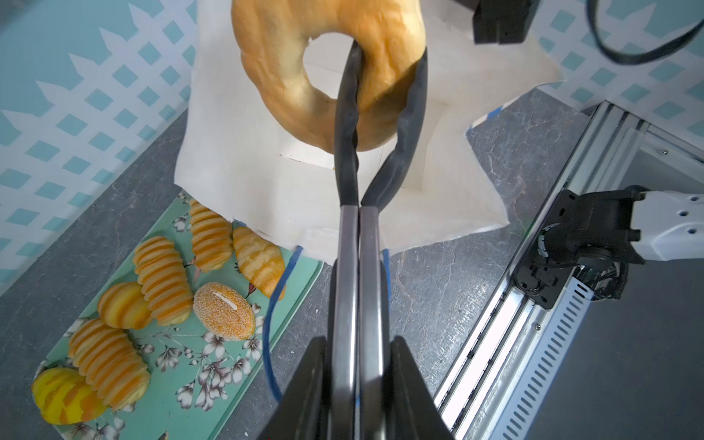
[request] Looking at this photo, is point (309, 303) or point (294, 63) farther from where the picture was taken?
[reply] point (309, 303)
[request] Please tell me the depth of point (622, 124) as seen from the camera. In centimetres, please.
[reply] 48.5 cm
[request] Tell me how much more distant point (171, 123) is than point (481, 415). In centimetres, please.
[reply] 19.5 cm
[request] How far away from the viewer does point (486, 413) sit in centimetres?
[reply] 37.4 cm
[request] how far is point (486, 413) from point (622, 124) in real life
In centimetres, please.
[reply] 56.7 cm
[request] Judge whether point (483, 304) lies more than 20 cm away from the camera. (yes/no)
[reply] yes
